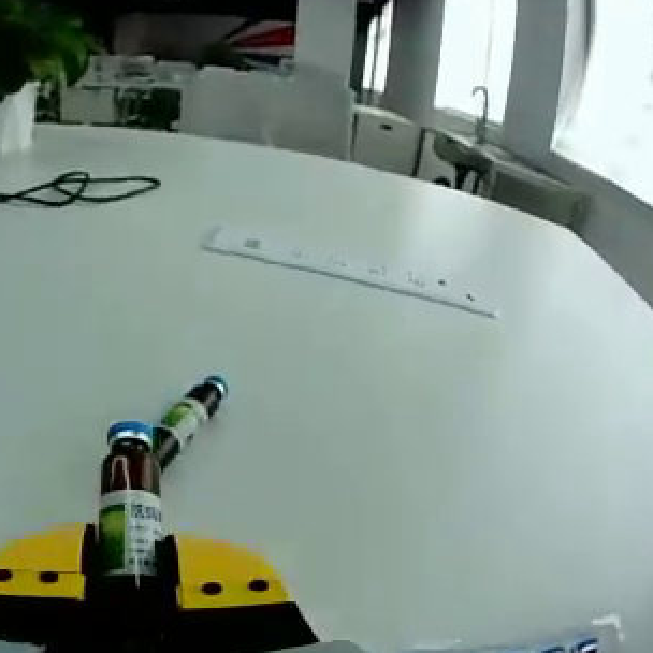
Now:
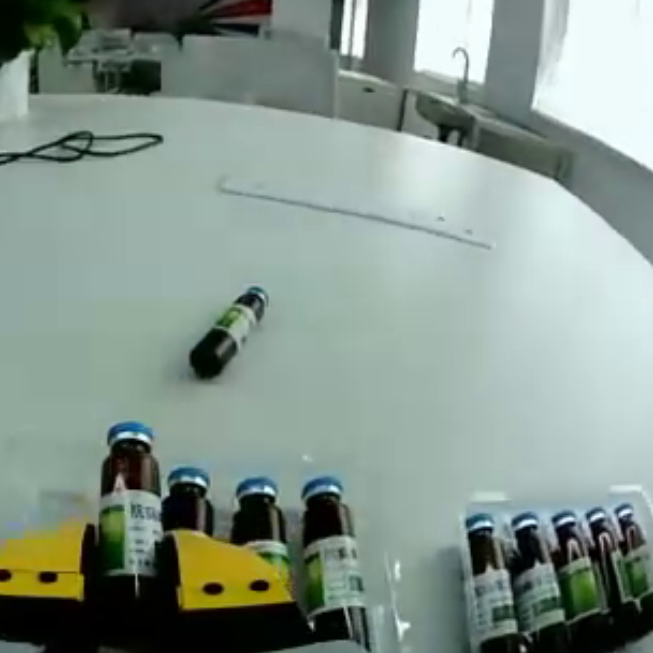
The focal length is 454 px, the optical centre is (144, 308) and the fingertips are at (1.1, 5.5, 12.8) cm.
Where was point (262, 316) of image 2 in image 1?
[217, 409]
